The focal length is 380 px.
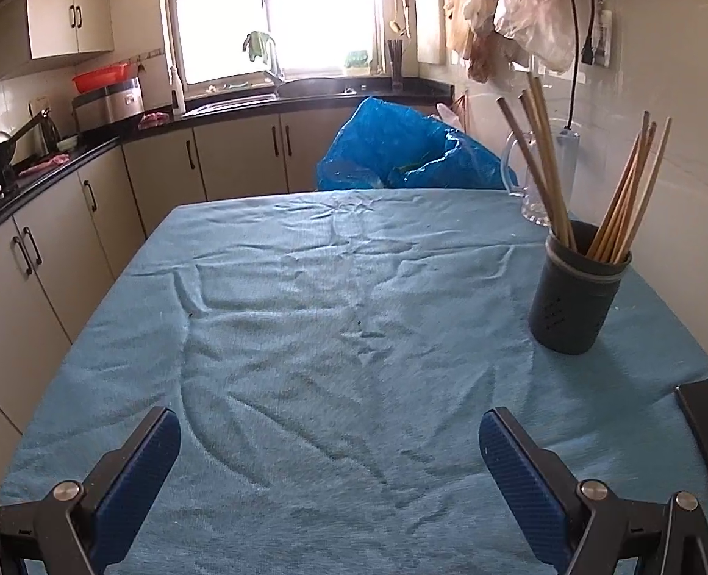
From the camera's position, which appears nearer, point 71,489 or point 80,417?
point 71,489

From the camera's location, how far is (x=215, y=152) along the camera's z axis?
1.427m

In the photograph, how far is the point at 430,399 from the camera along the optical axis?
0.273 metres

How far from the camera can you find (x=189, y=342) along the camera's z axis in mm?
325

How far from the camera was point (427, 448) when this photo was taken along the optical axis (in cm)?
23.7

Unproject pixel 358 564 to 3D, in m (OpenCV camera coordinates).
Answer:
(0.005, 0.156, 0.170)

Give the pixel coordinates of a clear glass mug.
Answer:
(530, 200)

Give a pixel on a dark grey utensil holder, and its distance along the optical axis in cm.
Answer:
(575, 293), 27.3 cm

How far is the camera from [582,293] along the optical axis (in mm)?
269

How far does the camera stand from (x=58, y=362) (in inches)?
35.50

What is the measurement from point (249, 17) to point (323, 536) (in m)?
2.150

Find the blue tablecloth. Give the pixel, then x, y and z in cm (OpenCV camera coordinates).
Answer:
(335,324), at (-1.8, 3.4, 34.8)

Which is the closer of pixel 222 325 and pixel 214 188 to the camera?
pixel 222 325

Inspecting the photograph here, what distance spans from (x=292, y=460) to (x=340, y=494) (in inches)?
1.64

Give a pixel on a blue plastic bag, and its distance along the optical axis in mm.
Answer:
[396, 147], 866 mm

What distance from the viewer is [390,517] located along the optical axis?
195mm

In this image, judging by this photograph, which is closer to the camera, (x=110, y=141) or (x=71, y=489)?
(x=71, y=489)

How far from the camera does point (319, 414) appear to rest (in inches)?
10.33

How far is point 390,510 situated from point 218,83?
2.160 m

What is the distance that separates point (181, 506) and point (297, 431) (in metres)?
0.099

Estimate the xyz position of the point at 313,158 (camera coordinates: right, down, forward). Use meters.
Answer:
(-0.163, -0.541, 1.494)
